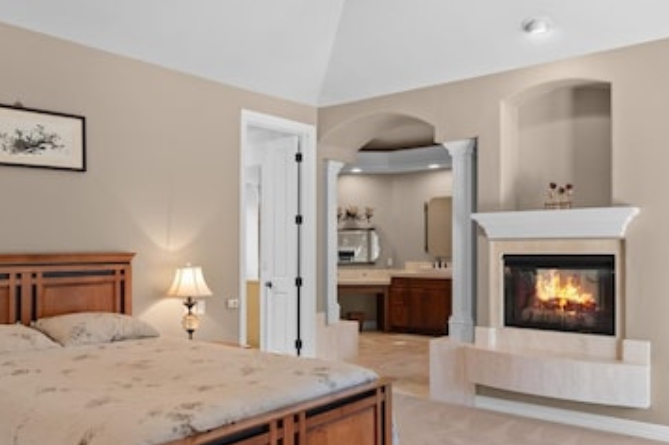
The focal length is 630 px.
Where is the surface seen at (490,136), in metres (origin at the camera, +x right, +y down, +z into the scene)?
(1.26, -0.70, 5.42)

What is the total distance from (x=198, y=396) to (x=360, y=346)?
6.00 metres

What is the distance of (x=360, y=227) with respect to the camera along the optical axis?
33.2 feet

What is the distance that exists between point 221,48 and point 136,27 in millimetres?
795

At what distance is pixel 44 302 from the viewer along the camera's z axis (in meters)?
3.82

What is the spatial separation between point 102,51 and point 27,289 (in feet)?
5.86

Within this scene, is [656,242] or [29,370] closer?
[29,370]

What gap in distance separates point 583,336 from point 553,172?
1.42m

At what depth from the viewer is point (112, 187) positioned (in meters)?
4.40

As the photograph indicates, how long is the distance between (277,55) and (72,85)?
1.88 meters

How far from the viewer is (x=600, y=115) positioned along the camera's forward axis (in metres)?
5.45

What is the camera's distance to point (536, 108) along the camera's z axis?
569 cm

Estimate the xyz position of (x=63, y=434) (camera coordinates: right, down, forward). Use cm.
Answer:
(-94, 74, 205)

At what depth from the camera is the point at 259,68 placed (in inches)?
215

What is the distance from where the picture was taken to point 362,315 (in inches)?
394

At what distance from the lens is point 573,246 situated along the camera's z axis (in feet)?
16.4

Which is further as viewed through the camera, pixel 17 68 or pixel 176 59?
pixel 176 59

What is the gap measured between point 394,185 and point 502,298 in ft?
16.6

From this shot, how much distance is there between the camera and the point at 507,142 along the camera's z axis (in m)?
5.47

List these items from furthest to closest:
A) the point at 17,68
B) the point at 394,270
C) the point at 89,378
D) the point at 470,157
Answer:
the point at 394,270 → the point at 470,157 → the point at 17,68 → the point at 89,378

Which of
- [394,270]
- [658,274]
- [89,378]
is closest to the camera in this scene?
[89,378]

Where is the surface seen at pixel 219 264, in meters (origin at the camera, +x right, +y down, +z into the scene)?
(-0.99, 0.36, 5.26)

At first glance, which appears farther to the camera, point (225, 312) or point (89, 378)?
point (225, 312)
